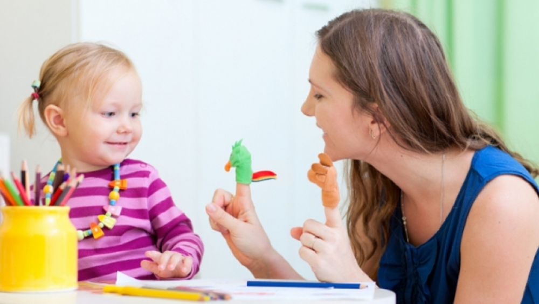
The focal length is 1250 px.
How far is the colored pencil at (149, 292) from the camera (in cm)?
145.5
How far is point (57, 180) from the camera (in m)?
1.52
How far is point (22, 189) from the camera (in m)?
1.51
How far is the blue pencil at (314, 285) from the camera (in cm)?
155.3
